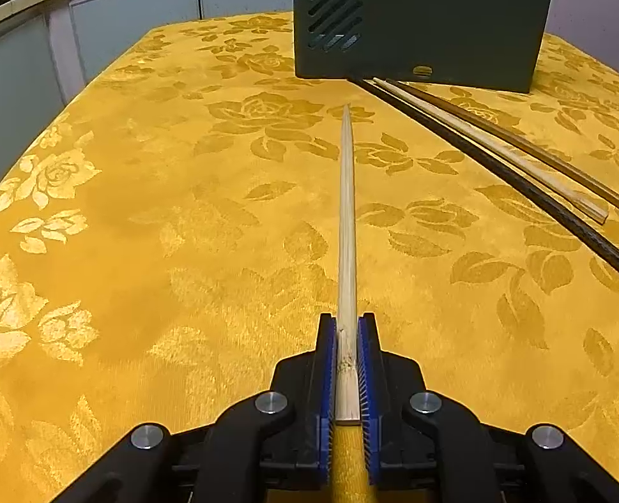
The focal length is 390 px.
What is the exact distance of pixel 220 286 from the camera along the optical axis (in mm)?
150

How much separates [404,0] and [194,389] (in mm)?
283

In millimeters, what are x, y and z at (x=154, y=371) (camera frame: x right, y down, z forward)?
(-54, 41, 124)

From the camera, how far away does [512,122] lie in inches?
9.73

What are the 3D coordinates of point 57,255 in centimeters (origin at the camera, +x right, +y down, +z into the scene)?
(-12.2, 0.4, 16.3)

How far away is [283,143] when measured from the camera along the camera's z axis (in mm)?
223

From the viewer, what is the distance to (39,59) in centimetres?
76.4

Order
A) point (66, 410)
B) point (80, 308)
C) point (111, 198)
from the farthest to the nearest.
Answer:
1. point (111, 198)
2. point (80, 308)
3. point (66, 410)

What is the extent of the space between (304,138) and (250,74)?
0.13m

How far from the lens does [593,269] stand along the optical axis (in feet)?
0.48

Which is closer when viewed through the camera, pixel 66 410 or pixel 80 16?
pixel 66 410

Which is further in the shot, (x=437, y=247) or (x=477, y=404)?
(x=437, y=247)

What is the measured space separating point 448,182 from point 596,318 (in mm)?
103

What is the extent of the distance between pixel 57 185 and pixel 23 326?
0.352 feet

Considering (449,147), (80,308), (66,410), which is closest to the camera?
(66,410)

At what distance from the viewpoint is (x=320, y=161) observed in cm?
20.9

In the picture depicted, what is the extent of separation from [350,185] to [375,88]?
4.73 inches

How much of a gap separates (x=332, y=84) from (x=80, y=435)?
0.28 meters

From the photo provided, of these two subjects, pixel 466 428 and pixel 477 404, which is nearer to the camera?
pixel 466 428

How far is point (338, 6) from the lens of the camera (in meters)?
0.25

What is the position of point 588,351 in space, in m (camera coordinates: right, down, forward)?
(0.105, 0.040, 0.119)

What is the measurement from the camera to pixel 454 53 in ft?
0.89

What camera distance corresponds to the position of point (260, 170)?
205mm
